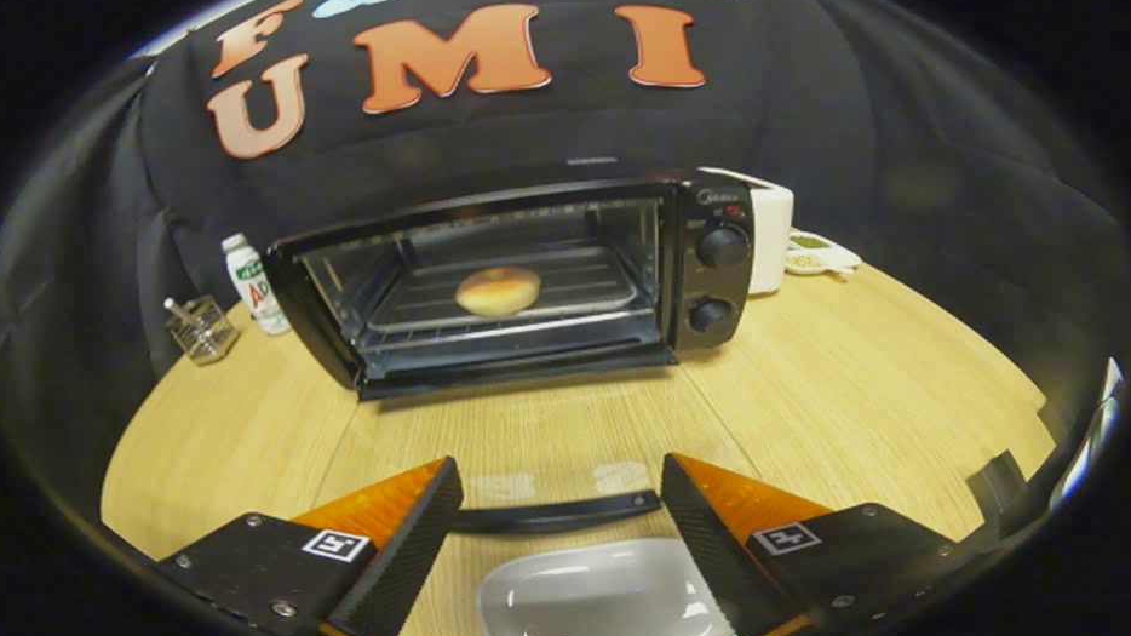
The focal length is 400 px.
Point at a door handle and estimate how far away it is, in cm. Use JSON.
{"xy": [555, 513], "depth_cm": 22.2}
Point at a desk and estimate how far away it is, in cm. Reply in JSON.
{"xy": [863, 399], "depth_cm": 28.8}
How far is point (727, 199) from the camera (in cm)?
24.6
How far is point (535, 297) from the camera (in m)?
0.34
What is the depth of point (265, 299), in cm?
46.7
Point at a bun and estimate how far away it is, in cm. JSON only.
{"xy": [497, 291], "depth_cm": 32.0}
